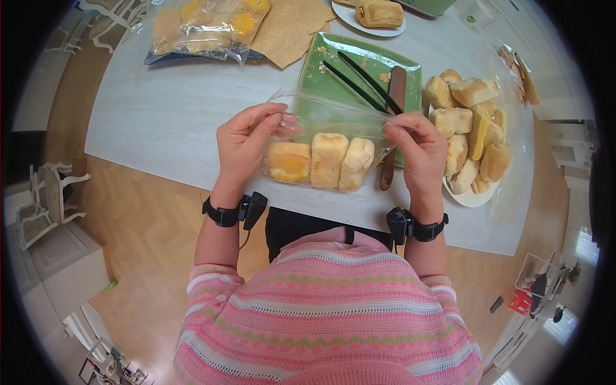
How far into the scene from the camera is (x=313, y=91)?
1.000 feet

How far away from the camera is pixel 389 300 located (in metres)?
0.19

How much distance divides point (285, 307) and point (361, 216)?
0.738 feet

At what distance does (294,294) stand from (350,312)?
6.7 cm

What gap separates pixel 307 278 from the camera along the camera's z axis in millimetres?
221

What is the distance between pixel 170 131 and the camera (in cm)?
32.1

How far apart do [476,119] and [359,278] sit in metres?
0.35

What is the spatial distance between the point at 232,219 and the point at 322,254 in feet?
0.51

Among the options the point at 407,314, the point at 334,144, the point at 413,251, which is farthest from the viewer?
the point at 413,251

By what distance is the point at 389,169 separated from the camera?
1.012ft

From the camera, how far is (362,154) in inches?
9.91

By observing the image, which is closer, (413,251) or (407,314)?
(407,314)

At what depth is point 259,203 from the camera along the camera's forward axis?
32.1cm

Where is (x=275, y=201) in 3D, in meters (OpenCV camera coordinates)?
(-0.054, 0.008, 0.346)

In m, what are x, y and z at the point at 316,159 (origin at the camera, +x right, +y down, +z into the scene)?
(0.015, -0.053, 0.271)

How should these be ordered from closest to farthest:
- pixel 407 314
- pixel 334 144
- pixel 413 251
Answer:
pixel 407 314
pixel 334 144
pixel 413 251

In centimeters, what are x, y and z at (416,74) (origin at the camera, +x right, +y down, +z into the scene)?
(22.6, -25.0, 29.7)

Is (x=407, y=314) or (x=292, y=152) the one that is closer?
(x=407, y=314)

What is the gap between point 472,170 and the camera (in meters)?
0.29

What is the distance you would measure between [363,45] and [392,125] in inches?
8.89

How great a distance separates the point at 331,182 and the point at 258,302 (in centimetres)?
20.5

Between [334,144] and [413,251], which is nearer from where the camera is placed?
[334,144]

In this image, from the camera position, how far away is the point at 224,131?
21.7cm
